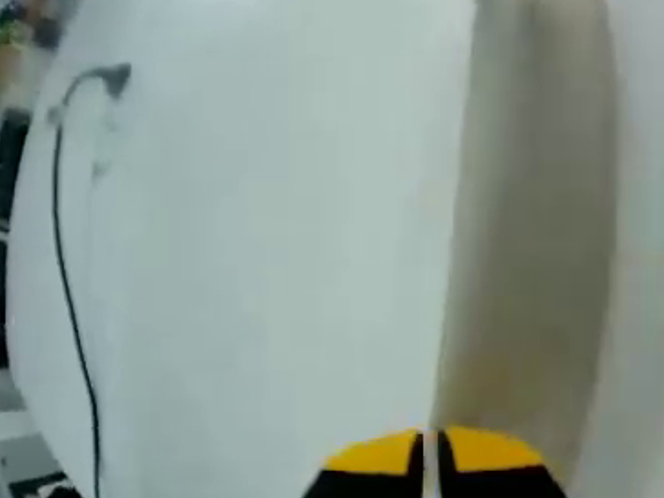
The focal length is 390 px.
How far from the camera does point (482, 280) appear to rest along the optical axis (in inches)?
5.64

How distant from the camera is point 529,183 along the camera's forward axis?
0.448ft

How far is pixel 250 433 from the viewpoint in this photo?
0.661 feet

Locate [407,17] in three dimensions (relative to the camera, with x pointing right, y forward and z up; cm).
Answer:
(3.2, 17.3, 12.3)

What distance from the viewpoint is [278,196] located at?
201 millimetres

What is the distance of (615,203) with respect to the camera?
11.8 cm

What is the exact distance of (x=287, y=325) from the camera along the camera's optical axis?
7.53 inches

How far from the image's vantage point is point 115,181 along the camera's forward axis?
1.012ft

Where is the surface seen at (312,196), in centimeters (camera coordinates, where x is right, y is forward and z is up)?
(-1.0, 18.9, 2.6)

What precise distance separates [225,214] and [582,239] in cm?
18.8

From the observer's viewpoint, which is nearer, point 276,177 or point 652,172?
point 652,172

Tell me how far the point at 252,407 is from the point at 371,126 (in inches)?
6.38

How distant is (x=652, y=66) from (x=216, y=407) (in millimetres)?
298

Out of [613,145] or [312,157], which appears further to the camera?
[312,157]

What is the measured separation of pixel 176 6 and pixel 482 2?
31.3cm

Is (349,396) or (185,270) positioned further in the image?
(185,270)

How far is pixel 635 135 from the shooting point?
0.114 metres

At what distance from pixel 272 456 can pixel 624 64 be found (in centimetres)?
26.9

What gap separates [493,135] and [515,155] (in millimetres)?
13

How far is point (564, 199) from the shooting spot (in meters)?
0.129

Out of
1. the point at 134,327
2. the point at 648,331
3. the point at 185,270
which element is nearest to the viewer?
the point at 648,331

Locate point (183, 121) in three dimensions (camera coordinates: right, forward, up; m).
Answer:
(-0.115, 0.258, 0.092)

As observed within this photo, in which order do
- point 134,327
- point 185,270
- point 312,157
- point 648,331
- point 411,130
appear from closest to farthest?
point 648,331
point 411,130
point 312,157
point 185,270
point 134,327
